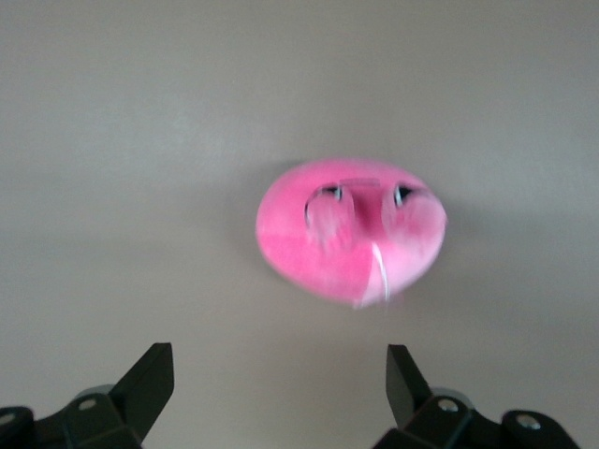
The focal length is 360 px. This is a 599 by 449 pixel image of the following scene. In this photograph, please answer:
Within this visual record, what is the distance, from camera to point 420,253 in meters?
0.288

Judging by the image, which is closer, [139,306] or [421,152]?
[421,152]

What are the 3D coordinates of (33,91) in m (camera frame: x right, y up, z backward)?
(-0.311, 0.159, -0.415)

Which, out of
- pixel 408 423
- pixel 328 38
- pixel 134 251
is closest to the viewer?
pixel 408 423

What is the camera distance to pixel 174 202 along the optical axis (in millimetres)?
433

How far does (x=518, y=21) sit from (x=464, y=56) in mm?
69

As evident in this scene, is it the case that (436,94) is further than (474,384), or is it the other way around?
(474,384)

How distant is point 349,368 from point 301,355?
0.207 ft

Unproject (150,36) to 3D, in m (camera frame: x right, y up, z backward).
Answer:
(-0.172, 0.217, -0.407)

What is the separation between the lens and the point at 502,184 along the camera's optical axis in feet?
1.407

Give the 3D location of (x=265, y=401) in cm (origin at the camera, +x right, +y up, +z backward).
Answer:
(-4.8, -22.5, -46.9)

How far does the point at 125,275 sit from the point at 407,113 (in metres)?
0.390

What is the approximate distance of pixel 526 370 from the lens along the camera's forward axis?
1.514 ft

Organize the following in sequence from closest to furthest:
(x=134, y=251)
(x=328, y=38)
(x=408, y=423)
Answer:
(x=408, y=423), (x=328, y=38), (x=134, y=251)

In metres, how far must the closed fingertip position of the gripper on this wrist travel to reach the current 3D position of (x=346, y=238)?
0.128

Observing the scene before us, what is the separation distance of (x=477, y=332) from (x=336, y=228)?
0.303m

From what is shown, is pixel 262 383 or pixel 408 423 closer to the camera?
pixel 408 423

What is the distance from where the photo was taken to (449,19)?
404 millimetres

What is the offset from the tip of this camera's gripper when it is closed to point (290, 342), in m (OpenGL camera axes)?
(-0.005, -0.082, -0.293)

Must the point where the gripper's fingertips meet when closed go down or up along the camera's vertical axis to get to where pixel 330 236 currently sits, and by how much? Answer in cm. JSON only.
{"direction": "up", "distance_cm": 5.7}

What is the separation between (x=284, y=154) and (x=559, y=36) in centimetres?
33.8

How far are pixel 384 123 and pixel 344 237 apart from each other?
0.206 metres

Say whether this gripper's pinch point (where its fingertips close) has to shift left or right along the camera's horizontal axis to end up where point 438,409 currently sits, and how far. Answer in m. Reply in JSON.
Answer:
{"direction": "right", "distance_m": 0.049}

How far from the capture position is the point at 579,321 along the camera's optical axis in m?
0.453

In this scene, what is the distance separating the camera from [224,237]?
17.26 inches

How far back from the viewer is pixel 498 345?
45.7cm

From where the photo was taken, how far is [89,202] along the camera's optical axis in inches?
17.05
